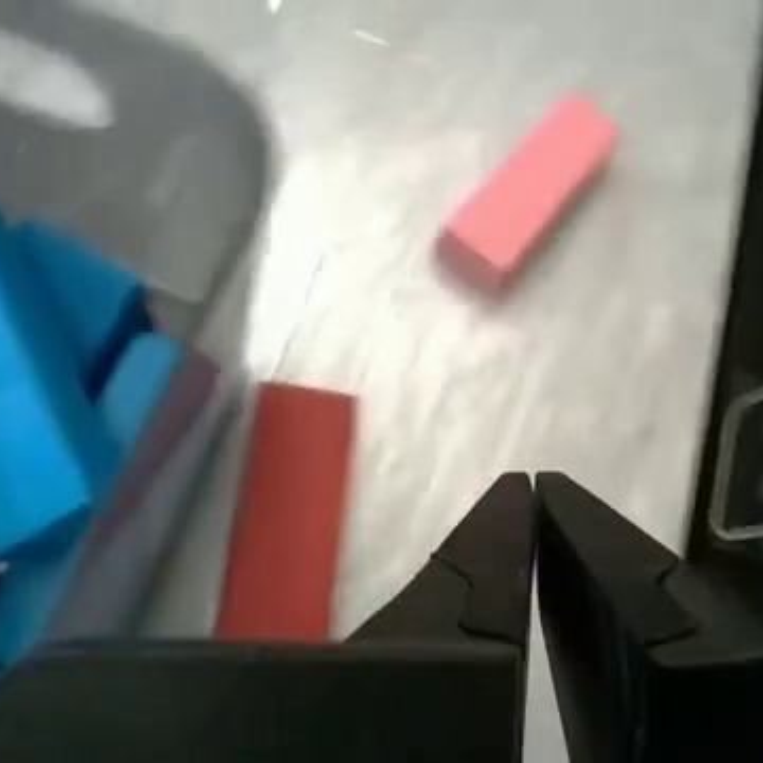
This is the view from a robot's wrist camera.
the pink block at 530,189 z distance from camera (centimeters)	20.9
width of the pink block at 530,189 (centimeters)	2.5
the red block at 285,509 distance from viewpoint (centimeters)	16.2
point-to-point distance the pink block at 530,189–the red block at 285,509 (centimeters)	11.9
